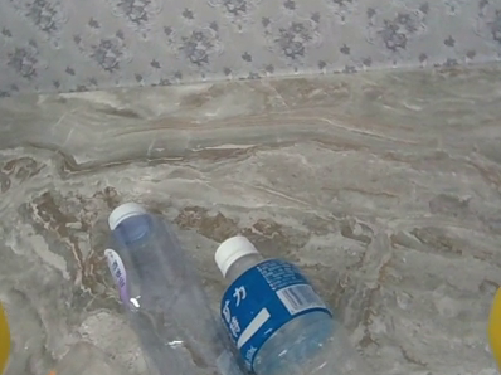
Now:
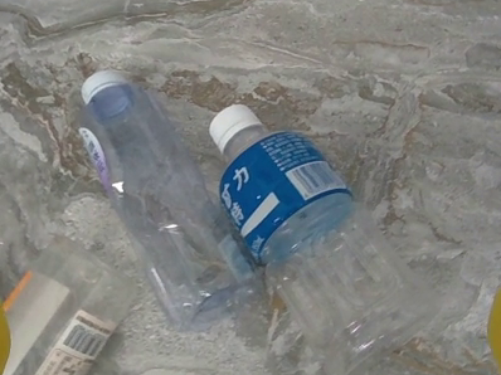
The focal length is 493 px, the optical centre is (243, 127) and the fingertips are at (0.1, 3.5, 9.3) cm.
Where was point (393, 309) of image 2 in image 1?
out of view
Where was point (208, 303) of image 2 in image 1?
out of view
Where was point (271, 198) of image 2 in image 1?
[263, 312]
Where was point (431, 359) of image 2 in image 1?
out of view
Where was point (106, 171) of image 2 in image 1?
[126, 287]
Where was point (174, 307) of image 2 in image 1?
out of view
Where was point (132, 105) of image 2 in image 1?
[150, 232]
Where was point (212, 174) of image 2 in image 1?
[214, 296]
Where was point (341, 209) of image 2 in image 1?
[322, 325]
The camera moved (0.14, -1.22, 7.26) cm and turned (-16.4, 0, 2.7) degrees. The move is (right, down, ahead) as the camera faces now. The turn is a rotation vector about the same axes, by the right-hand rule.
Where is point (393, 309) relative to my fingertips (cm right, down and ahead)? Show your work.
Match in image 1: out of view, so can't triangulate
Depth ≈ 26.9 cm
Right of the camera = (x - centre x) * depth / focal length = (393 - 243) * 26.9 / 493 = 8.2 cm
Down from the camera = (y - centre y) * depth / focal length = (309 - 127) * 26.9 / 493 = 9.9 cm
Offset = (right, down, depth) - fingertips = (8.2, 9.9, 26.9) - (0.1, 3.5, 9.3) = (8.1, 6.4, 17.6) cm
If I closed now, would that point be between the fingertips? no
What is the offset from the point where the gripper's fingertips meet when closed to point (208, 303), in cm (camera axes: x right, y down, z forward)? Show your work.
Match in image 1: out of view, so can't triangulate
Depth ≈ 26.2 cm
Right of the camera = (x - centre x) * depth / focal length = (208 - 243) * 26.2 / 493 = -1.9 cm
Down from the camera = (y - centre y) * depth / focal length = (303 - 127) * 26.2 / 493 = 9.4 cm
Offset = (right, down, depth) - fingertips = (-1.9, 9.4, 26.2) - (0.1, 3.5, 9.3) = (-2.0, 5.9, 16.9) cm
If I closed now, would that point be between the fingertips? no
